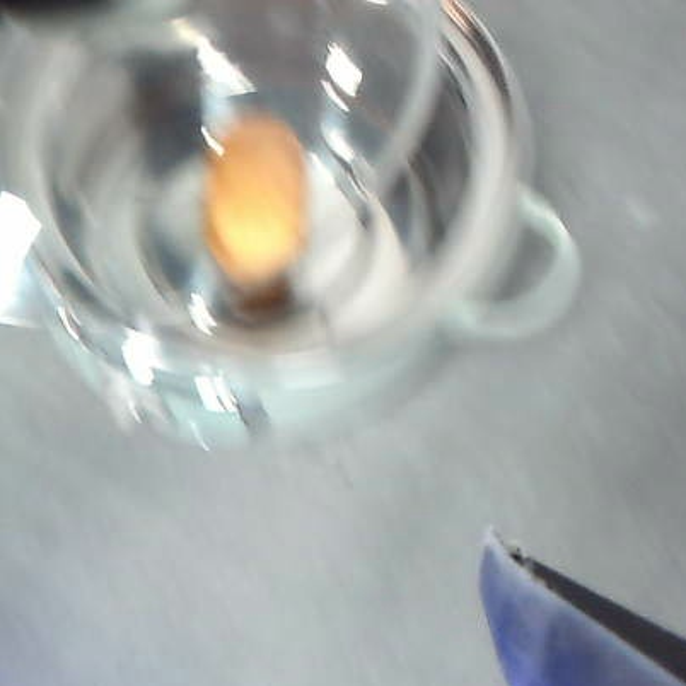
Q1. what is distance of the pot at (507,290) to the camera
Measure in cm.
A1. Maybe 47.6 cm.

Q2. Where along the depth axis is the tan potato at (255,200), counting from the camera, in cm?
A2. Close to 38.7 cm.

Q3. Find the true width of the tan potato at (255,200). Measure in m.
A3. I'd say 0.053 m.

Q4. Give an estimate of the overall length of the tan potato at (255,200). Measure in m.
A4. It measures roughly 0.092 m.

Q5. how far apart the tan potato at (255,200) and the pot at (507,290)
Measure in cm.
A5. Around 18.5 cm.

